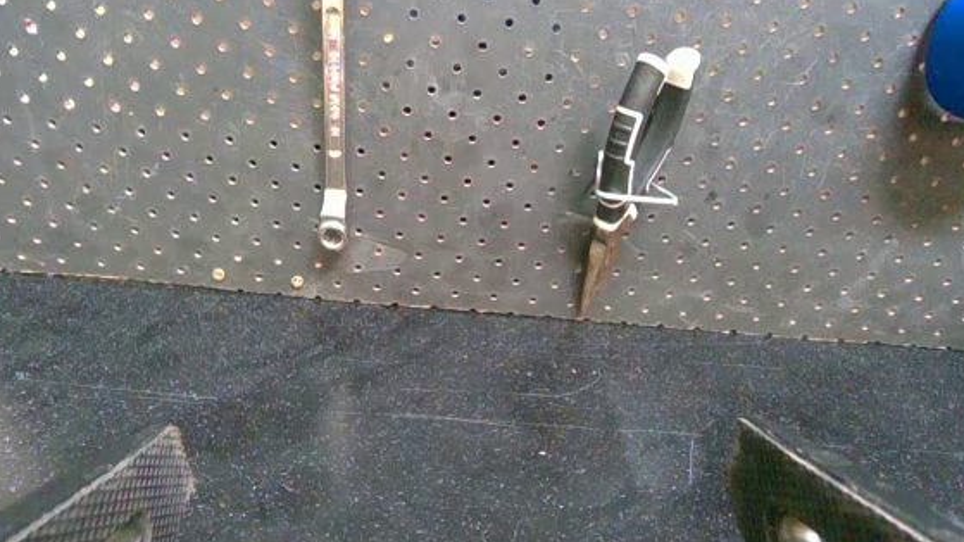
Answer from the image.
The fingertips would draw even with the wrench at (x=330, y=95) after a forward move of 24.8 centimeters.
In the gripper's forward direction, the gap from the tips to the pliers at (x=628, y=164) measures 22.7 centimeters.
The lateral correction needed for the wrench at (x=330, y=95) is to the left.
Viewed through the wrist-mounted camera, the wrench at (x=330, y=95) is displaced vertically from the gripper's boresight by 1.3 centimeters up.
